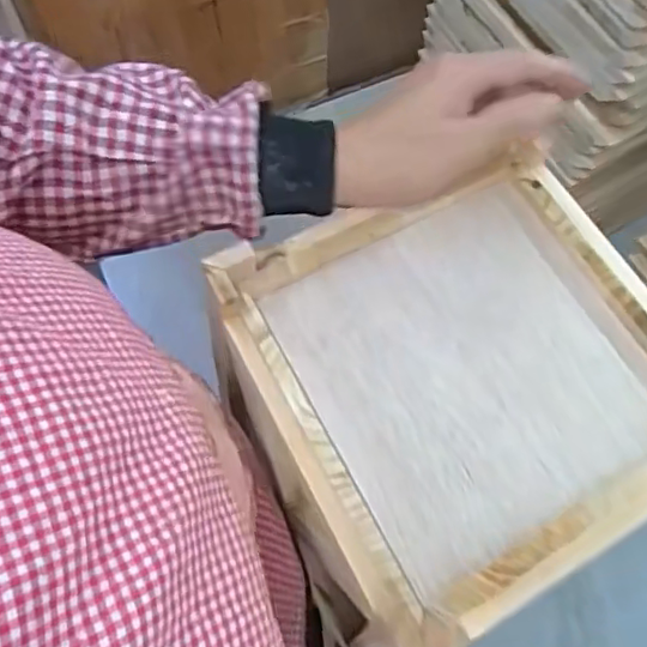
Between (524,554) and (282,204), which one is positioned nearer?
(524,554)

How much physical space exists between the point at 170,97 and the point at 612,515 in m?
0.293

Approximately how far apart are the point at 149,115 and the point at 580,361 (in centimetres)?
24.9

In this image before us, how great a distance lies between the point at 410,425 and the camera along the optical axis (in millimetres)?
350

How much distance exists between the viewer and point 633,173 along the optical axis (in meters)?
0.691

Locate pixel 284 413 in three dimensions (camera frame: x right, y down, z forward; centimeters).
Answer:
(-1.8, 4.1, 33.8)

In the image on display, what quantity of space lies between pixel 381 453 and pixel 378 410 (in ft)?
0.068

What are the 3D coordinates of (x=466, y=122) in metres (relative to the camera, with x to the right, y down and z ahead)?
(0.075, -0.106, 0.358)

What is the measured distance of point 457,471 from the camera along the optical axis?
0.342 meters

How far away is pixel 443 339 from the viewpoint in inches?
14.30

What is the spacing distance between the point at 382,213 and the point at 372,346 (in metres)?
0.075

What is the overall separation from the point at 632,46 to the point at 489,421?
27.1 cm

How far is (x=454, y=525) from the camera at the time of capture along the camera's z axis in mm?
332

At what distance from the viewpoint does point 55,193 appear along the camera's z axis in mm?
341

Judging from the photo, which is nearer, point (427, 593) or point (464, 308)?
point (427, 593)

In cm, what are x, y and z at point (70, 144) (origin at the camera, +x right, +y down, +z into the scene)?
(-12.0, -8.5, 32.6)

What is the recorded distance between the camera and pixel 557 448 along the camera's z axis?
342mm

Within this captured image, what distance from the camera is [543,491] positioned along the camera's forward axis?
335 millimetres

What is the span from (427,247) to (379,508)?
13.8cm

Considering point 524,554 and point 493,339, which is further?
point 493,339

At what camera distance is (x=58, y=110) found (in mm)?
322
